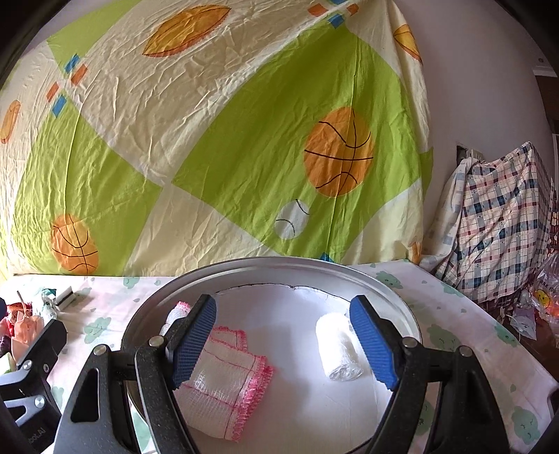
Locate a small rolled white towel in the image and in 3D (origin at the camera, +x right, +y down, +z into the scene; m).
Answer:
[336, 351], at (0.049, 0.100, 0.170)

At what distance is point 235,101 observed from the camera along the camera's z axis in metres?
0.27

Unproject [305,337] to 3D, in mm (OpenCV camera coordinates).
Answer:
(27, 112, 229)

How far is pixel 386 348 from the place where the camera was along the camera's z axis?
0.07m

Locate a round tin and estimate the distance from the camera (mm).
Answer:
(265,265), 307 mm

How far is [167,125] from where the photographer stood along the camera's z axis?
0.26 metres

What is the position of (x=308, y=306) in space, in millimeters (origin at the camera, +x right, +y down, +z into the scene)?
(37, 91, 284)

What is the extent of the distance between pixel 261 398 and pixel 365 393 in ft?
0.31

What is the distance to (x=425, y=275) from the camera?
0.36m

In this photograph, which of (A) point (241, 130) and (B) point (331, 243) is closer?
(A) point (241, 130)

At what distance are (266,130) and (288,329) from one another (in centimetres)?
29.8

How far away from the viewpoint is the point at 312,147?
0.34m

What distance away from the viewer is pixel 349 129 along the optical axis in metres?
0.33

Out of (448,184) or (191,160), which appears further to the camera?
(448,184)

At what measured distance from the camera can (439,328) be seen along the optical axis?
0.715ft

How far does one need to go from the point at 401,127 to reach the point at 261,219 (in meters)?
0.32

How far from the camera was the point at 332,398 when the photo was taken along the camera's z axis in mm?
147

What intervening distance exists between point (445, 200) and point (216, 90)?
21.04 inches

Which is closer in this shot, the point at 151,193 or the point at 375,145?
the point at 151,193
